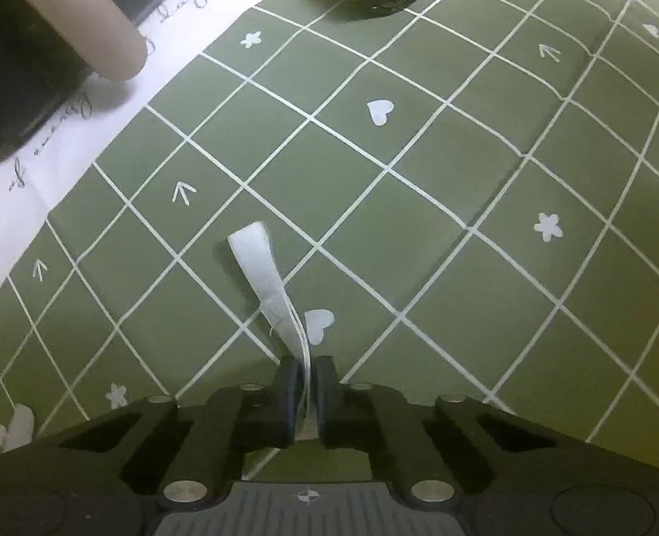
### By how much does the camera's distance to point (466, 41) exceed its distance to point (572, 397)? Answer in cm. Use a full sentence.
Compared with point (572, 397), point (466, 41) is farther from the lens by 5.2cm.

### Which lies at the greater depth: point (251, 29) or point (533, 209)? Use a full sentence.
Given point (251, 29) and point (533, 209), the farther one from the lens is point (251, 29).

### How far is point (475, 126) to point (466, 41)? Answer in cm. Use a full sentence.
Going straight from point (475, 126) to point (466, 41) covers 6.0cm.

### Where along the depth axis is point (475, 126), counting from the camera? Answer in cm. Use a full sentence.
The camera sees point (475, 126) at a depth of 18.5cm.

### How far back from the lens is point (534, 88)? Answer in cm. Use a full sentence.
Seen from the camera, point (534, 88) lies at a depth of 18.6cm.

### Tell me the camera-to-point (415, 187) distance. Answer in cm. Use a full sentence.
In camera coordinates, point (415, 187) has a depth of 18.2cm.

